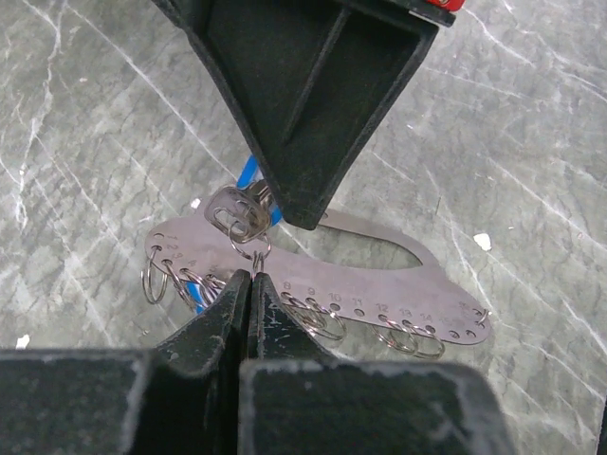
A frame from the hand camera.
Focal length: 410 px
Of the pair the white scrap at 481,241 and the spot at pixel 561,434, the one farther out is the white scrap at 481,241.
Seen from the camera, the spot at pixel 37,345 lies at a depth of 19 centimetres.
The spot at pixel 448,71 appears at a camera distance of 29 centimetres.
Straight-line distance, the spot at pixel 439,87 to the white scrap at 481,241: 11 centimetres.
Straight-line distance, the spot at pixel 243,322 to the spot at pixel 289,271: 11 centimetres.
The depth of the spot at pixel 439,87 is 28 centimetres.
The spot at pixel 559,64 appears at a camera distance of 30 centimetres.
